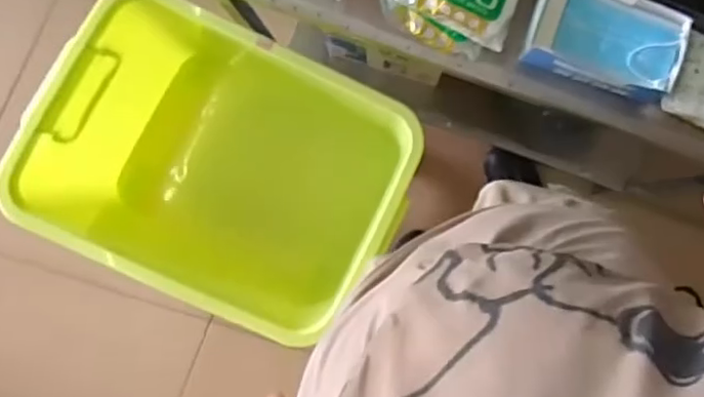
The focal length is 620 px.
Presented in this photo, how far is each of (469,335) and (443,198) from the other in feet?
3.806

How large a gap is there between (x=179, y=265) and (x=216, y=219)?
0.115m

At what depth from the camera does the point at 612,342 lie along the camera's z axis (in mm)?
331

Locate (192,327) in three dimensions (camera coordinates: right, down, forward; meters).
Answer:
(-0.429, 0.355, 1.910)

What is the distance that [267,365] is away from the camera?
158.0cm

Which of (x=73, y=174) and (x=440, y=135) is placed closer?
(x=73, y=174)

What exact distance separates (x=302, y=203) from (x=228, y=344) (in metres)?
0.434

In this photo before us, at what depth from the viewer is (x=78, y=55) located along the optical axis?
3.112 feet

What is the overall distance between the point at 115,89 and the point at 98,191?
7.75 inches

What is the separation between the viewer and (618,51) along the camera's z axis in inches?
27.40

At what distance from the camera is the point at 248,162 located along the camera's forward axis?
1.339 metres

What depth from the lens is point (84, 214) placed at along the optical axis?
3.797ft

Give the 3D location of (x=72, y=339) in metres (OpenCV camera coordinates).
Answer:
(-0.706, 0.355, 1.833)

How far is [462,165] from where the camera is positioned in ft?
4.913

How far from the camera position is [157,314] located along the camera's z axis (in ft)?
6.187

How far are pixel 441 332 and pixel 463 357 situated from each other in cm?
3.7

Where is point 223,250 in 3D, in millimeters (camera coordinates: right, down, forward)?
(-254, 103, 1385)

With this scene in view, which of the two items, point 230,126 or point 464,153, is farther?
point 464,153

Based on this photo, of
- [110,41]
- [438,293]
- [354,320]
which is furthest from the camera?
[110,41]

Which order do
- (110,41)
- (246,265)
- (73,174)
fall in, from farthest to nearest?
(246,265) → (73,174) → (110,41)

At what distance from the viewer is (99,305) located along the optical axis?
1842 millimetres

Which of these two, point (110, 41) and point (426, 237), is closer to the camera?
point (426, 237)

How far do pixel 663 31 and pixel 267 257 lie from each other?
3.099 feet
